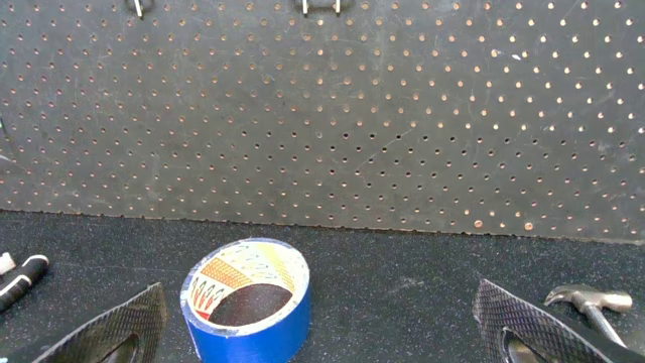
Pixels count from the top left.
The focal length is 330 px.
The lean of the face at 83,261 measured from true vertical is 90 degrees.
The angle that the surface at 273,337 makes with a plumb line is 6 degrees.
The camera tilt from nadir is 59 degrees.
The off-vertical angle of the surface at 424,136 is 10 degrees.
